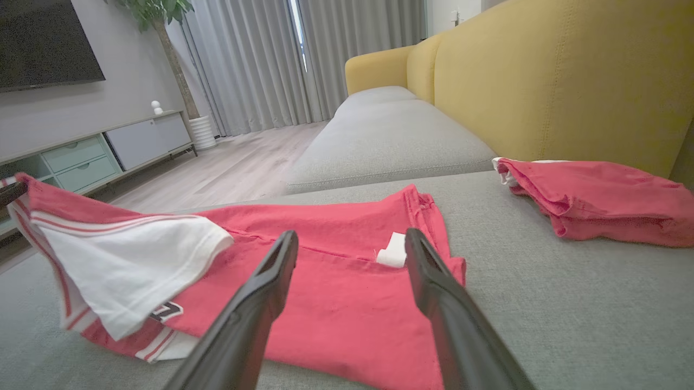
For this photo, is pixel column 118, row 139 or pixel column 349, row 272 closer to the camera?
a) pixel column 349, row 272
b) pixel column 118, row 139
a
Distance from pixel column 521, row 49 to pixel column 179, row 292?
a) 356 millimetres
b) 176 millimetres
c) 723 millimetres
c
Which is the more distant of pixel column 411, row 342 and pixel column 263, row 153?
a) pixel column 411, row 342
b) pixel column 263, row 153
b
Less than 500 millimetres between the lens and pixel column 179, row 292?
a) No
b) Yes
b
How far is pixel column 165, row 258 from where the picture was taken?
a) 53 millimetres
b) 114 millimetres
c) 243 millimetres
c
